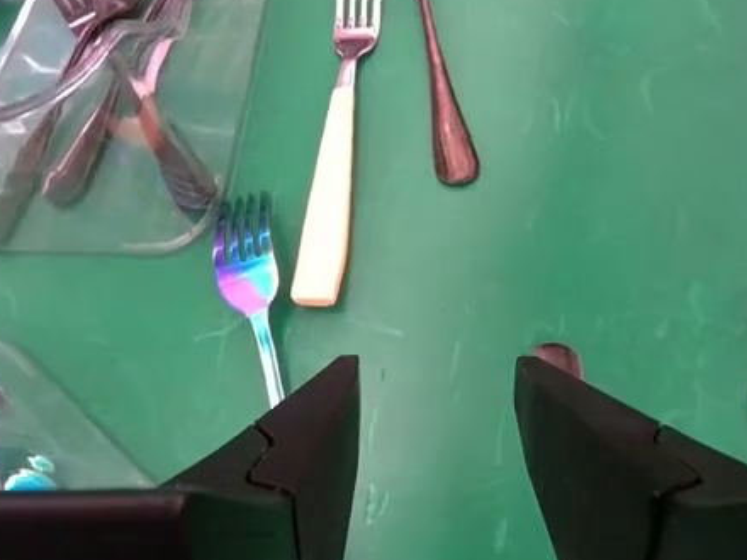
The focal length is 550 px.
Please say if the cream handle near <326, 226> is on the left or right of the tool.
Left.

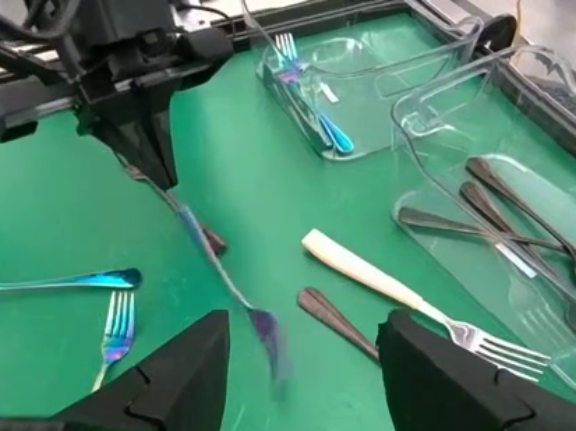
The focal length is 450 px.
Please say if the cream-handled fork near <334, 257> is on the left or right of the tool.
Right.

